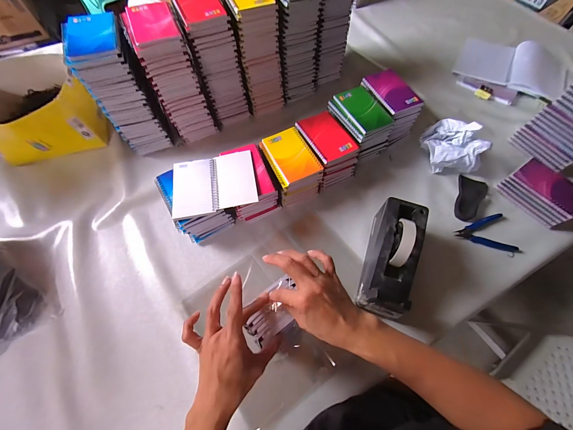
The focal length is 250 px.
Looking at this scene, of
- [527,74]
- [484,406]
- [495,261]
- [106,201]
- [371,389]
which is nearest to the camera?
[484,406]

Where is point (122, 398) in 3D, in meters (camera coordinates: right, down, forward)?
(-0.270, 0.301, 0.410)

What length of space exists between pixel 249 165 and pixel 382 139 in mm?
312

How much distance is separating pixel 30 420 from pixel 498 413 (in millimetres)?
644

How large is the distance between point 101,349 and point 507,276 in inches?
29.77

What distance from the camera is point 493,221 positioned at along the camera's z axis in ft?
1.795

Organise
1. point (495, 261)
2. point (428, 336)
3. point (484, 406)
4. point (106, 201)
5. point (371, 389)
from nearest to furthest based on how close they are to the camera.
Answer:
point (484, 406)
point (371, 389)
point (428, 336)
point (495, 261)
point (106, 201)

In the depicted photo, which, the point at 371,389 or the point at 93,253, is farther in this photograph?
the point at 93,253

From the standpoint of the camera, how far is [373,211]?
0.565 meters

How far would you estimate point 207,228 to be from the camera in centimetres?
50.4

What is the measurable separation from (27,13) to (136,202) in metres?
1.668

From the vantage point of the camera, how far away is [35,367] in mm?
425

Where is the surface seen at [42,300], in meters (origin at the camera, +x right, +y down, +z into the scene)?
(-0.455, 0.160, 0.465)

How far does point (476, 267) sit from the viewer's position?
490 millimetres

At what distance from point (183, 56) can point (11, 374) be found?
0.634 metres

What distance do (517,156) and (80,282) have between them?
1.003 metres

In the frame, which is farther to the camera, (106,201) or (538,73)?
(538,73)

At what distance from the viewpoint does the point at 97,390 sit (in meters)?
0.414

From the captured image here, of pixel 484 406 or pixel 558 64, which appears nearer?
pixel 484 406

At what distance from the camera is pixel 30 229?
0.537m

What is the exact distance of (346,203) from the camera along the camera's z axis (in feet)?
1.908

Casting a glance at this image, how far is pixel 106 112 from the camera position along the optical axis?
20.24 inches

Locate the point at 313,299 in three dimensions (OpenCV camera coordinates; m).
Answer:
(0.031, 0.097, 0.287)
